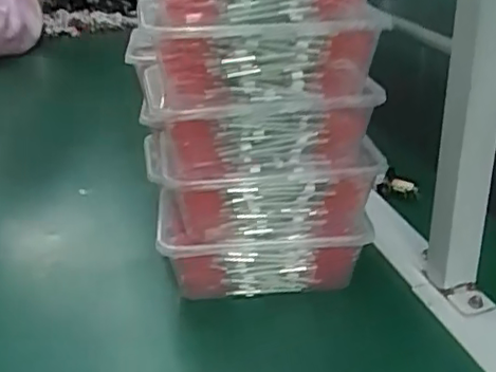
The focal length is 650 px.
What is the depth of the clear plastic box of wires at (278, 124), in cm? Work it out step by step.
Edges: (142, 123), (385, 99)
Actual span: about 19.2 cm
Span in pixels = sqrt((385 - 142)^2 + (123 - 99)^2) = 244 px
Distance = focal length * actual span / span in pixels = 650 * 19.2 / 244 = 51.1 cm
